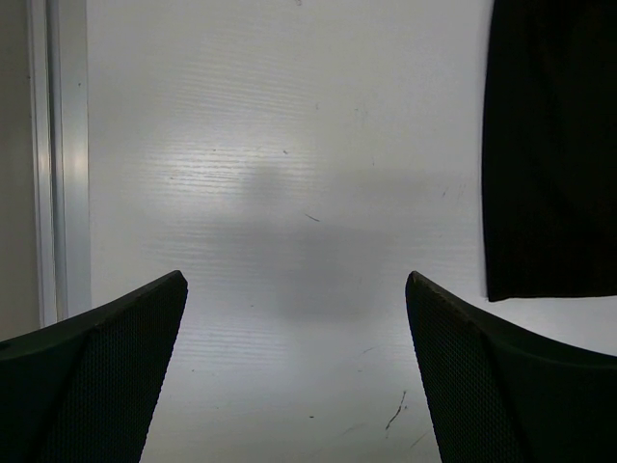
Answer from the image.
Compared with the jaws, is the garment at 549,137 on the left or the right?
Pretty sure it's right.

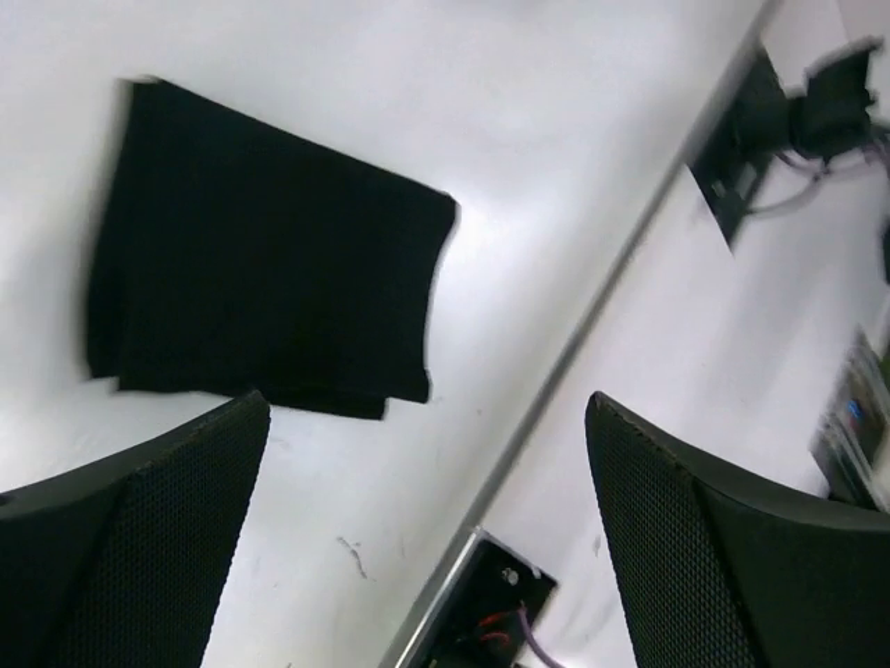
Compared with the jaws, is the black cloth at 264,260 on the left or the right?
Pretty sure it's left.

